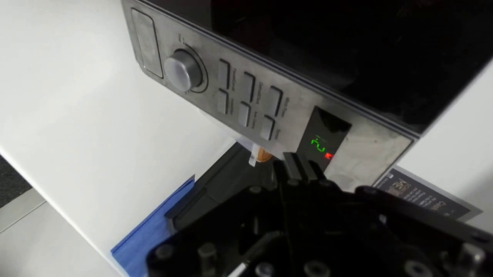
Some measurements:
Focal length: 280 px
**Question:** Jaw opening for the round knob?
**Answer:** 0.031 m

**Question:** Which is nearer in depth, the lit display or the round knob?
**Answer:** The lit display

